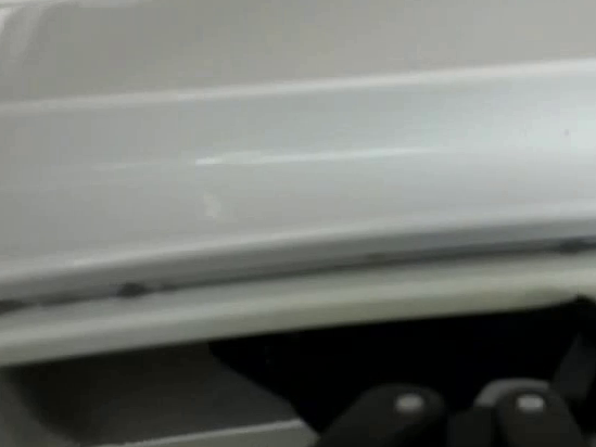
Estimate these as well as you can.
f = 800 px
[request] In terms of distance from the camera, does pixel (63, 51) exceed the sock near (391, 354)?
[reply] yes
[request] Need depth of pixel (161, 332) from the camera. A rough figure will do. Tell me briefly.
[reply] Depth: 0.18m.
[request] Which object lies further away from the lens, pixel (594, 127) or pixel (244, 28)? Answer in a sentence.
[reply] Pixel (244, 28) is further.
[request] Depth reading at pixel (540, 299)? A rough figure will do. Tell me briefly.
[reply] Close to 0.17m.
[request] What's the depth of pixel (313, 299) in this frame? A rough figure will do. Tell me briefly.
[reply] Around 0.17m.
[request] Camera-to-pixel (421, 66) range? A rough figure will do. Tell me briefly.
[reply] Maybe 0.18m.
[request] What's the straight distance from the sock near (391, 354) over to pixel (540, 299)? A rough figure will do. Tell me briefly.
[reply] Roughly 0.04m.
